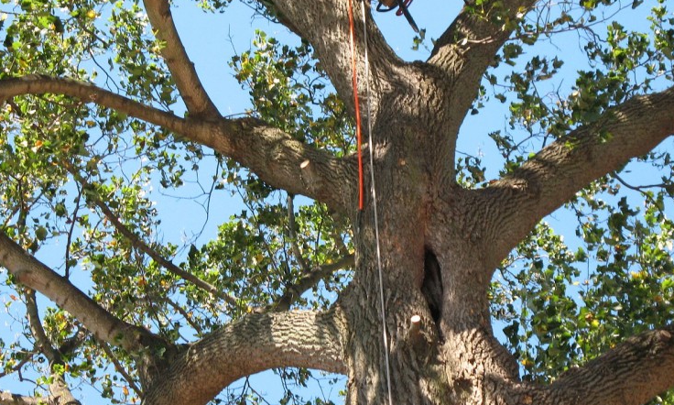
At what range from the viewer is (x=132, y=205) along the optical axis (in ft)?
55.9

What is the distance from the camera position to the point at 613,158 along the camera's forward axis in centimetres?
1177

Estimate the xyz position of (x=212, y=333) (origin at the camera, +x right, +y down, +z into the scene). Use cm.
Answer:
(-71, 75, 1159)

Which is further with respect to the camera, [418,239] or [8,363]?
[8,363]

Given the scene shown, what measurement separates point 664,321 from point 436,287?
2295 mm

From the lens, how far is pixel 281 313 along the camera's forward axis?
11.2 metres

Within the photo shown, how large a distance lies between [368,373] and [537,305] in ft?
7.69

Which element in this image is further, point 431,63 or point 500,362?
point 431,63

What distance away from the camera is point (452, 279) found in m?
10.2

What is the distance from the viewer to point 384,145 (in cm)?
1142

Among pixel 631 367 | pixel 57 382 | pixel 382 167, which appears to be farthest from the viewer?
pixel 57 382

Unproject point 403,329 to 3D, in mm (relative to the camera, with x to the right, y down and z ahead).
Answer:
(317, 605, 9706)

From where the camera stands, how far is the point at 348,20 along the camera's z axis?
1265cm

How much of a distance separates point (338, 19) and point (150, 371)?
2484 millimetres

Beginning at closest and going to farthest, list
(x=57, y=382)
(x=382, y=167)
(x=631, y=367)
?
(x=631, y=367) < (x=382, y=167) < (x=57, y=382)

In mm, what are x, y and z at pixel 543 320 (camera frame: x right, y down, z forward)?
(1185, 675, 11653)

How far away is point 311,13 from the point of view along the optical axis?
42.7ft

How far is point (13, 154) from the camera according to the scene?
1514 cm

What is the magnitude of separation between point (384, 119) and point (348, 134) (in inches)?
212

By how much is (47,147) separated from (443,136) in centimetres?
384

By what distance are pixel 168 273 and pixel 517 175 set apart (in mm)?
5700

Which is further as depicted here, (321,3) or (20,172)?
(20,172)

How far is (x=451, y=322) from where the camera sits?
985 cm
